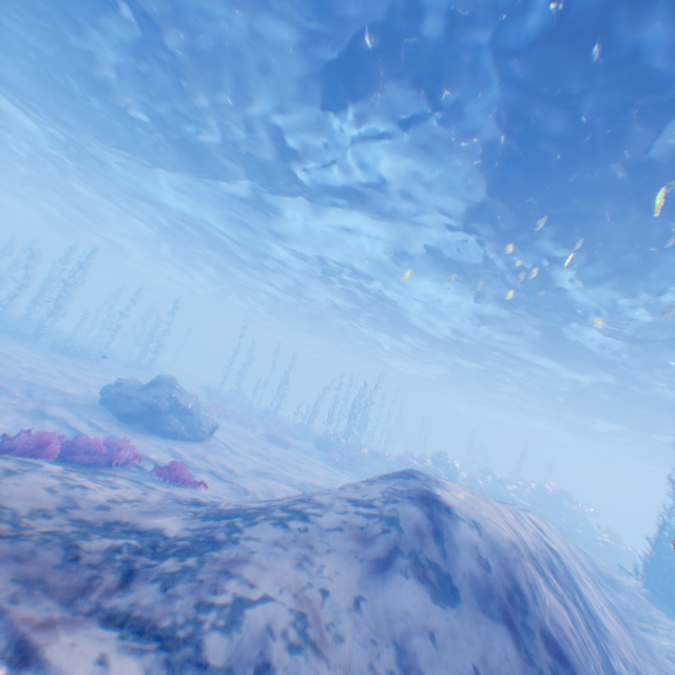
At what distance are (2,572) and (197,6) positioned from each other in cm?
1329

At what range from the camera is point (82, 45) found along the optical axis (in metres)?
12.8

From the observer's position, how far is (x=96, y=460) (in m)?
8.97

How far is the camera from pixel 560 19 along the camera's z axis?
6887mm

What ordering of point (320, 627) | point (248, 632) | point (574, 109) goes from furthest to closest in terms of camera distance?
point (574, 109) > point (320, 627) > point (248, 632)

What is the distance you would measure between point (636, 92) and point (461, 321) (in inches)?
683

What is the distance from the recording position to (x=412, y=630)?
3209 mm

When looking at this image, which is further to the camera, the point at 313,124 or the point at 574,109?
the point at 313,124

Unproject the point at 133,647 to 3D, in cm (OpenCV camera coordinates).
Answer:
(-141, 214, 234)

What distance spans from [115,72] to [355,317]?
24.9 m

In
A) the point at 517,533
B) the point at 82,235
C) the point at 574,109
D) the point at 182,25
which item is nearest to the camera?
the point at 517,533

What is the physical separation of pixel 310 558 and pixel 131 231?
41.3m

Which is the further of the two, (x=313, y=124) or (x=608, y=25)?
(x=313, y=124)

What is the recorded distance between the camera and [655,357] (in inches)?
724

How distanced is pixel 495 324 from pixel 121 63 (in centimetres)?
2312

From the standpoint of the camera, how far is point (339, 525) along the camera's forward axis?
417cm

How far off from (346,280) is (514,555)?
2208 centimetres

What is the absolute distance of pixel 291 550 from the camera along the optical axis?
369 centimetres

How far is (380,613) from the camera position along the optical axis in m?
3.25

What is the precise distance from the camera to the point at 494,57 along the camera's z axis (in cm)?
797

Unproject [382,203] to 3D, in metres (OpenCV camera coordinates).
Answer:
(1.97, -5.91, 14.83)

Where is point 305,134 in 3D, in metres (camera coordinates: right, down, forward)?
(-1.21, -7.64, 12.70)

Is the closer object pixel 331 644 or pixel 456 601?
pixel 331 644
